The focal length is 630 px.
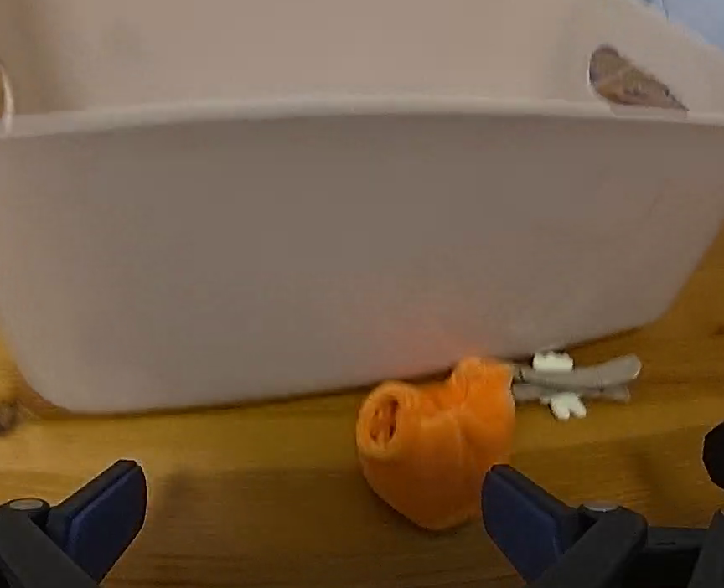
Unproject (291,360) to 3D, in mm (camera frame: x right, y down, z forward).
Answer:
(-22, 21, 191)

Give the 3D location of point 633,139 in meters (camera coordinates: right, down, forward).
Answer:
(0.076, -0.043, 0.159)

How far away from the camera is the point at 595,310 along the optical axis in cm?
23.0

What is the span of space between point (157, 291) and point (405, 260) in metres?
0.07

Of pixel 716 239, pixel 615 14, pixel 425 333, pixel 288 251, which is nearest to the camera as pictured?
pixel 288 251

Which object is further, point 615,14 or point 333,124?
point 615,14

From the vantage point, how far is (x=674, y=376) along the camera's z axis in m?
0.26

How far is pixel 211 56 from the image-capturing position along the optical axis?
1.007ft

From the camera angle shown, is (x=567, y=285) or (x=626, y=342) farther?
(x=626, y=342)

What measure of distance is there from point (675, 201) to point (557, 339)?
0.239ft

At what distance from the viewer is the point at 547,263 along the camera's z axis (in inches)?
7.57

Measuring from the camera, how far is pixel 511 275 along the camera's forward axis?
0.19 meters

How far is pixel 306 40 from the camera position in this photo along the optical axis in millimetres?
318

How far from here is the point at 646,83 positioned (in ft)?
0.91

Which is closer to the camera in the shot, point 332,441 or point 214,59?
point 332,441

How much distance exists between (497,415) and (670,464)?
9.1 cm

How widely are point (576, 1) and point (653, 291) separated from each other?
0.584 ft

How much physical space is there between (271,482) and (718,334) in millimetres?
235

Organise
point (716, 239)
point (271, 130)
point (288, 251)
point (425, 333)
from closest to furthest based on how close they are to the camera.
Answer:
point (271, 130)
point (288, 251)
point (425, 333)
point (716, 239)

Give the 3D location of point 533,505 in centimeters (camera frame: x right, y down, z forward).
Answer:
(3.4, 4.1, 11.5)

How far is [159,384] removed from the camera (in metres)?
0.18

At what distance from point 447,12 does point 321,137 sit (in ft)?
0.80

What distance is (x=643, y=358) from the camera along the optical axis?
0.26 metres
